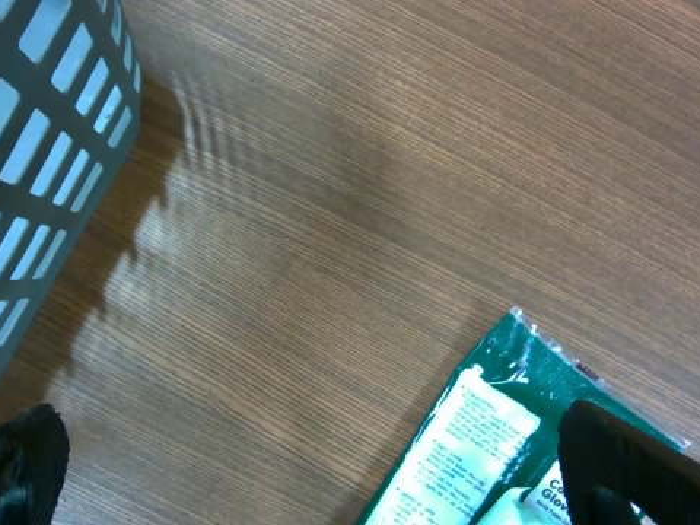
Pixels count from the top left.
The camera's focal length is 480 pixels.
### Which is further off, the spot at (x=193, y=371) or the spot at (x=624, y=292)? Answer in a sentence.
The more distant is the spot at (x=624, y=292).

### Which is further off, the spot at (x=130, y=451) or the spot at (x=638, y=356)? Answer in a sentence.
The more distant is the spot at (x=638, y=356).

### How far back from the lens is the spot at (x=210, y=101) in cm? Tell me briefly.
28.8 cm, roughly.

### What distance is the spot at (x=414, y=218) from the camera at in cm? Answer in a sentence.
The spot at (x=414, y=218) sits about 29.9 cm away.

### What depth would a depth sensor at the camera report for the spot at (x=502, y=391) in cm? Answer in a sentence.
I'd say 28.3 cm.

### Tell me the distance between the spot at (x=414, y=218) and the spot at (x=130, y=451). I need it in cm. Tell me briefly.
About 21.7 cm.

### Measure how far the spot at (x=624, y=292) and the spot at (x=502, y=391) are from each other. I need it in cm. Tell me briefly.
Best guess: 10.7 cm.

